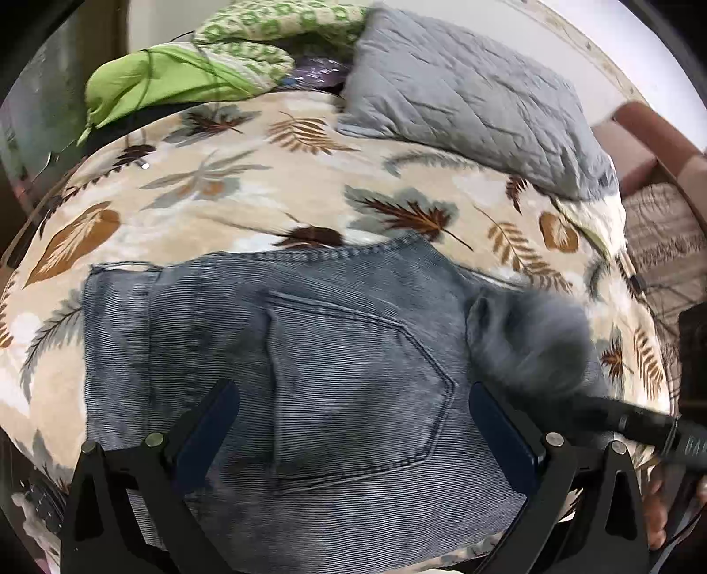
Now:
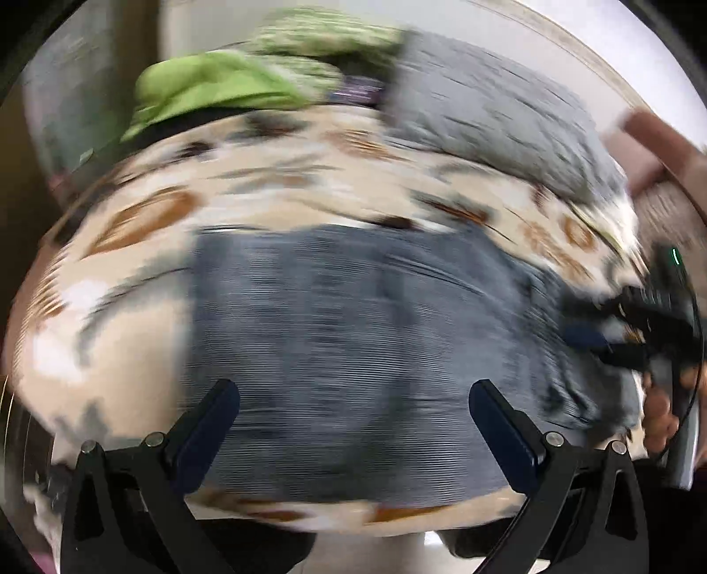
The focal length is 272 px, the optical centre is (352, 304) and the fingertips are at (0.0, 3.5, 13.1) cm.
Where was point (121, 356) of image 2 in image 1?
[51, 392]
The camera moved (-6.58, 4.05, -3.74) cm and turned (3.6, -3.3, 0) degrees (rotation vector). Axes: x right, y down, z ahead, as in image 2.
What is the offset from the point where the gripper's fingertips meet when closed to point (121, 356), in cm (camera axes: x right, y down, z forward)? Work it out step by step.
Match in image 1: (51, 392)
Lens distortion: too large to triangulate
Depth by eye ≈ 15.6 cm
Right of the camera ≈ -18.5 cm
Down from the camera ≈ 4.1 cm
From the fingertips = (right, down, depth) - fingertips = (-18.5, 4.1, 15.6) - (0.0, 3.5, 13.1) = (-18.5, 0.6, 2.5) cm
Between the fingers? no
